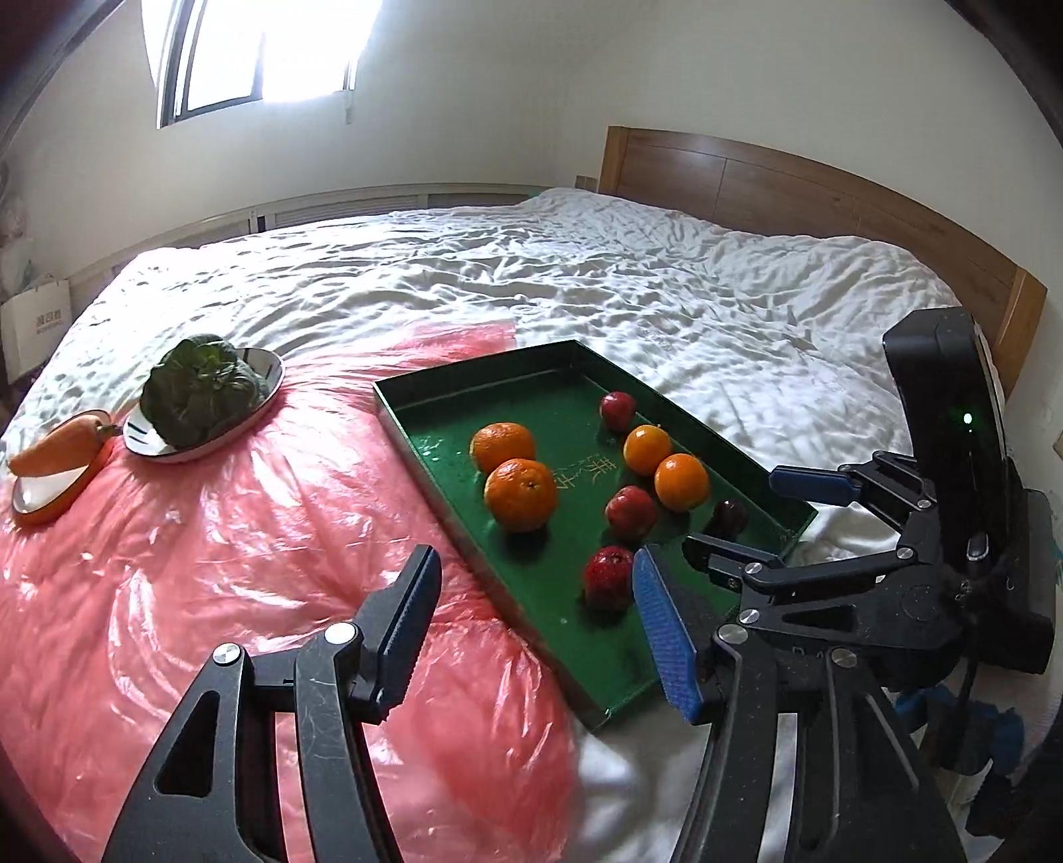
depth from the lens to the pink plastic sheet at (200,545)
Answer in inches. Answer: Maybe 7.5 in.
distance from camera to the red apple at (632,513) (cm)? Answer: The red apple at (632,513) sits about 24.3 cm away.
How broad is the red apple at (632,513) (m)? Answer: I'd say 0.037 m.
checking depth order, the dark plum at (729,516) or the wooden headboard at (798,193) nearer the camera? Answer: The nearer one is the dark plum.
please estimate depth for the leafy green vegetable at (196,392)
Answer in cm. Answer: The leafy green vegetable at (196,392) sits about 25.1 cm away.
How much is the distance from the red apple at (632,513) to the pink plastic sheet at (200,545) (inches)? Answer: It's about 11.0 in.
